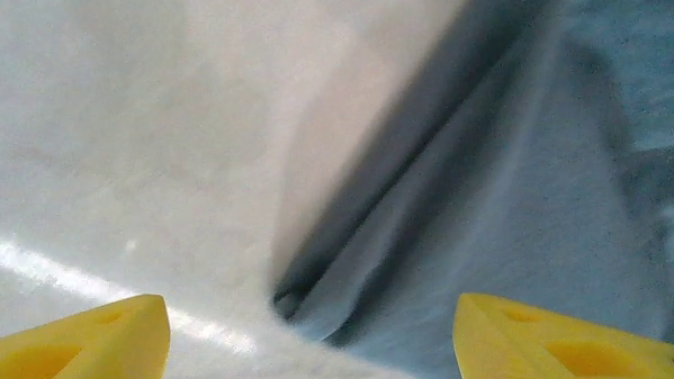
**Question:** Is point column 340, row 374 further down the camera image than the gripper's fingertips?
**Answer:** yes

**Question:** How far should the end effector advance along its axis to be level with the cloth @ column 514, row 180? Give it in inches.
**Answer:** 3.4 inches

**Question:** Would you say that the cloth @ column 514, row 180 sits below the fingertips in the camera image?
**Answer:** no

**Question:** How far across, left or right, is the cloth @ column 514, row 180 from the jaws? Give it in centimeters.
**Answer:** 8.3 centimeters right

